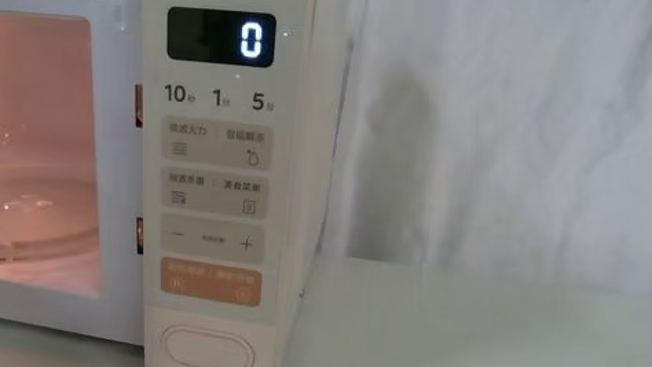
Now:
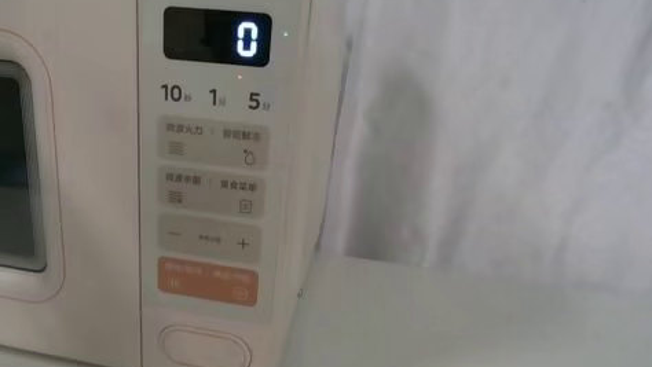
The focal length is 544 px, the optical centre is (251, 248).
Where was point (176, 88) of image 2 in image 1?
[180, 89]
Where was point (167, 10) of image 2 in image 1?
[171, 10]
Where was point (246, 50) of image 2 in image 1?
[250, 50]
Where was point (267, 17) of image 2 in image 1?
[271, 17]
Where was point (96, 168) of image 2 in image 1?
[99, 168]
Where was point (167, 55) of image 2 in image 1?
[170, 55]
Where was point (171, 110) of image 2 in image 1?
[174, 110]
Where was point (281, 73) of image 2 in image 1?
[284, 73]
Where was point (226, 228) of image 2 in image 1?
[229, 229]
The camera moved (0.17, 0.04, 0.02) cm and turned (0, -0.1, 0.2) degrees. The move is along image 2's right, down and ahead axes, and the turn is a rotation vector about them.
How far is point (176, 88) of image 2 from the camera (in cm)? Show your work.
Same point in image 1: (180, 89)
Lens distortion: small
Corrected for the turn = (180, 89) rotated by (0, 0.1, -0.2) degrees = (180, 89)
Disparity in x = 180 - 176 = 4 px, too small to triangulate
Depth by eye ≈ 26.7 cm
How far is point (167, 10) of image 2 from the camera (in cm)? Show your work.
Same point in image 1: (171, 10)
Lens distortion: small
Corrected for the turn = (171, 10) rotated by (0, 0.1, -0.2) degrees = (171, 10)
Disparity in x = 171 - 167 = 4 px, too small to triangulate
Depth by eye ≈ 25.3 cm
